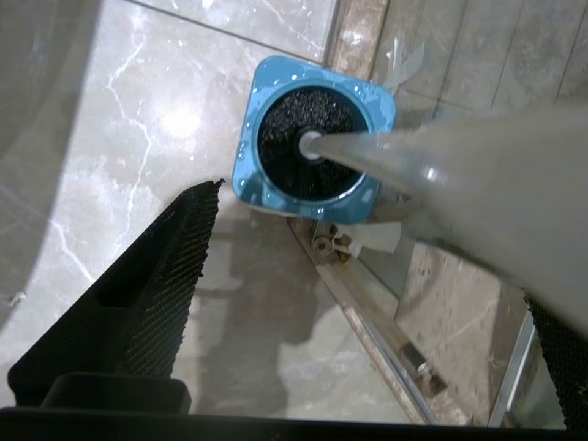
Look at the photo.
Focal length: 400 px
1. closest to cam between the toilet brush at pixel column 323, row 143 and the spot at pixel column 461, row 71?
The toilet brush at pixel column 323, row 143
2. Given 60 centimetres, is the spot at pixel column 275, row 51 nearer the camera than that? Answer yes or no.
Yes
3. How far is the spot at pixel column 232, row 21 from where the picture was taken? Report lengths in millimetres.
412 millimetres
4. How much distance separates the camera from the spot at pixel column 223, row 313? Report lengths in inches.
18.4 inches
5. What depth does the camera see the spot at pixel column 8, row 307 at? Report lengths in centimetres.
43.2 centimetres
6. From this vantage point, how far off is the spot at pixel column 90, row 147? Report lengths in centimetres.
41.4 centimetres
